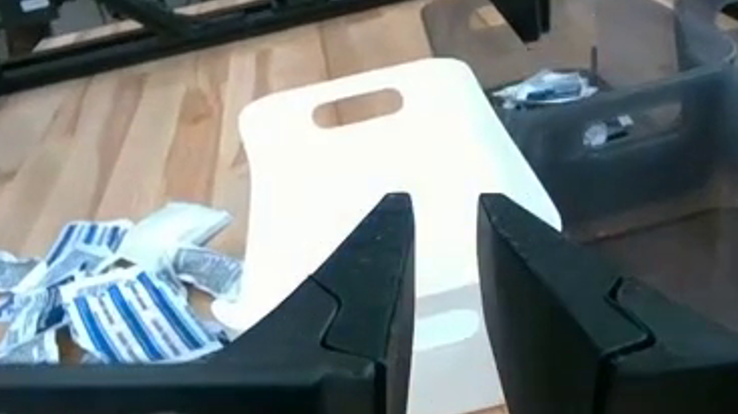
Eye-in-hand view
Still short of the blue-striped packet at (133, 324) after the jaws advance 0.34m straight ahead? True or false?

False.

Is the blue-striped packet at (133, 324) found on the right side of the jaws from the camera's view? True or false?

False.

